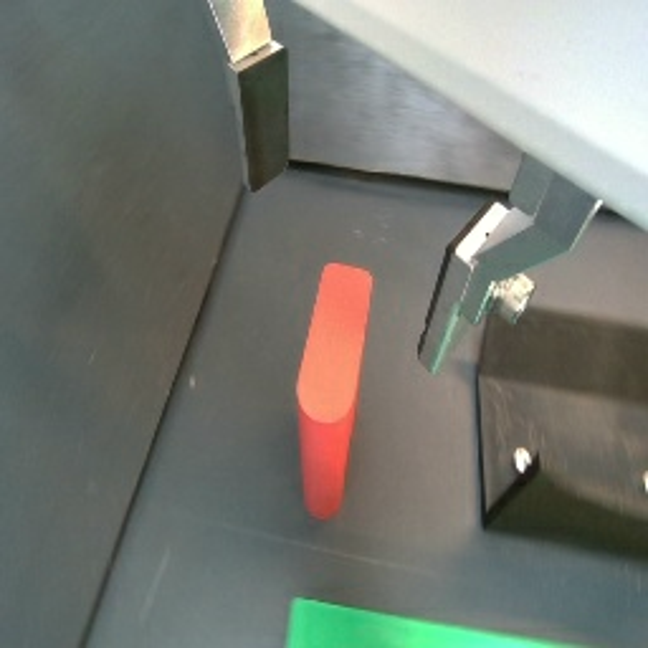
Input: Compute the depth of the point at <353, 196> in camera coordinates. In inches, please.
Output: 14.3
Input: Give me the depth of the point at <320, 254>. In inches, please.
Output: 13.1
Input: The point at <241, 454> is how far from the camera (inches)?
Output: 10.1
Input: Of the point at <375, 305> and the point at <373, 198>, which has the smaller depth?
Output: point at <375, 305>
